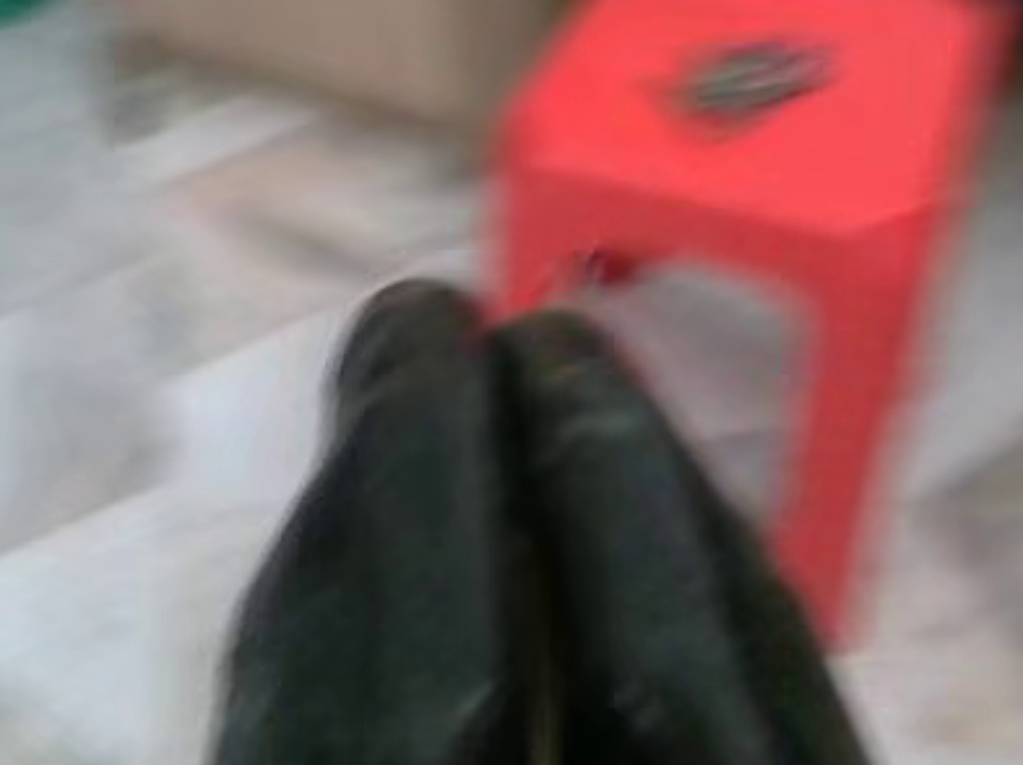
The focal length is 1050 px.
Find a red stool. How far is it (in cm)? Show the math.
Pixel: (763, 110)
Edges: (500, 196), (918, 312)
Size in the image = sqrt((918 - 500)^2 + (312 - 196)^2) = 434 px
Physical size: about 25.9 cm
Distance = focal length * physical size / size in the image = 1050 * 25.9 / 434 = 62.7 cm
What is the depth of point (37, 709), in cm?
89.3
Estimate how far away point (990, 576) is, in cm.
88.9
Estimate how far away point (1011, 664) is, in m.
0.852
